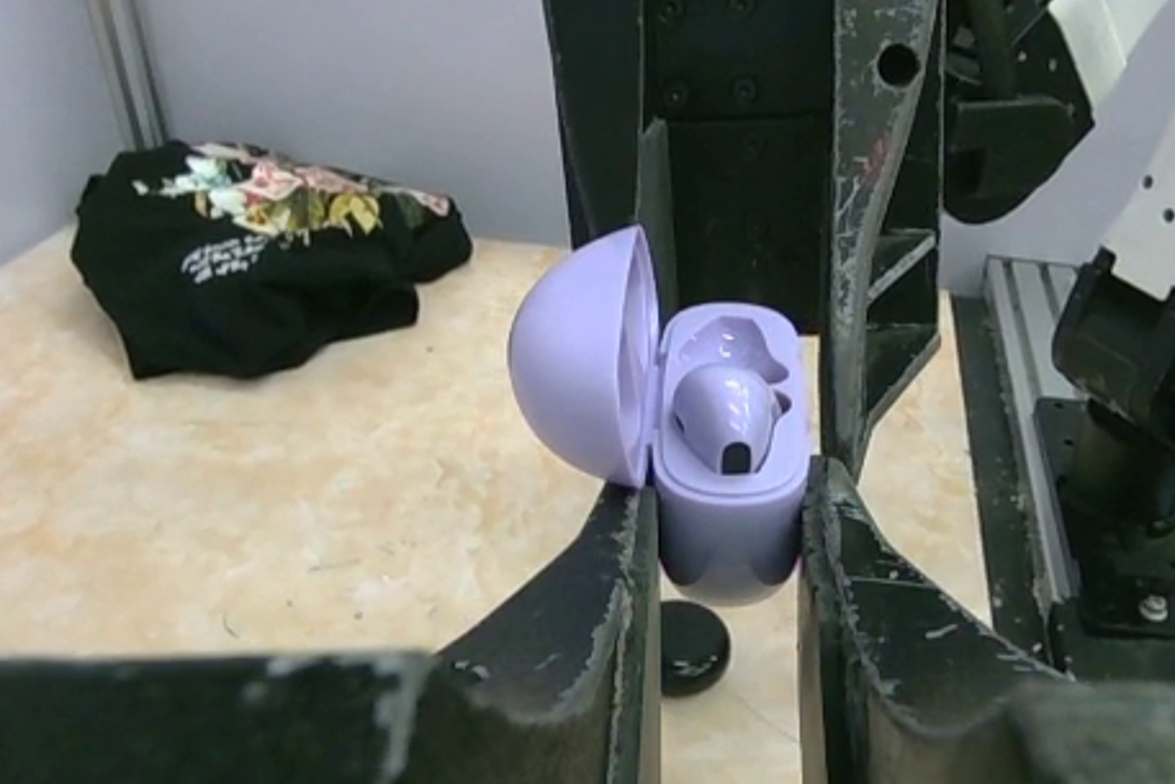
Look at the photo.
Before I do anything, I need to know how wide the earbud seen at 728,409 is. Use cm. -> Around 1.4cm, I'd say.
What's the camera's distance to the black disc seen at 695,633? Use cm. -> Roughly 45.7cm.
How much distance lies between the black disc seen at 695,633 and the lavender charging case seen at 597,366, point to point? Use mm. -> approx 361mm
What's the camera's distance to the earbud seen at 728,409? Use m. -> 0.126m from the camera.
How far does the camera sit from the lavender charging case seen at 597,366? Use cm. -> Around 11.9cm.
